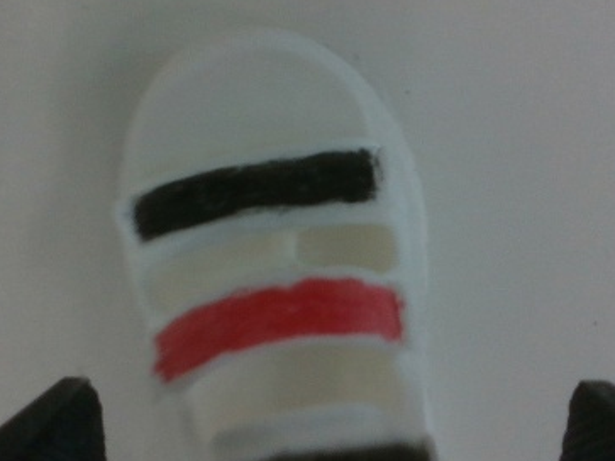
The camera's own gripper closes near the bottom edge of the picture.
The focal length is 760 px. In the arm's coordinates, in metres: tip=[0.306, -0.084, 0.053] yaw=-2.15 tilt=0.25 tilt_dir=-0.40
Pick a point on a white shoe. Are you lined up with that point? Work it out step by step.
White shoe: pixel (270, 294)
Spot straight below the gripper: (327, 442)
Offset right in the image ≈ -0.009 m
Offset up in the image ≈ 0.024 m
Image right, in the arm's axes = (cos(yaw), sin(yaw)) = (cos(-2.15), sin(-2.15)) = (-0.547, -0.837)
Image up, in the arm's axes = (-sin(yaw), cos(yaw)) = (0.837, -0.547)
Move = offset right × image right + offset up × image up = -0.009 × (-0.547, -0.837) + 0.024 × (0.837, -0.547) = (0.025, -0.006) m
Target = tip + move = (0.306, -0.084) + (0.025, -0.006) = (0.331, -0.090) m
Distance to move = √(0.025² + (-0.006)²) = 0.026 m
Lined up (within 0.02 m)? 0.026 ≥ 0.02, so no
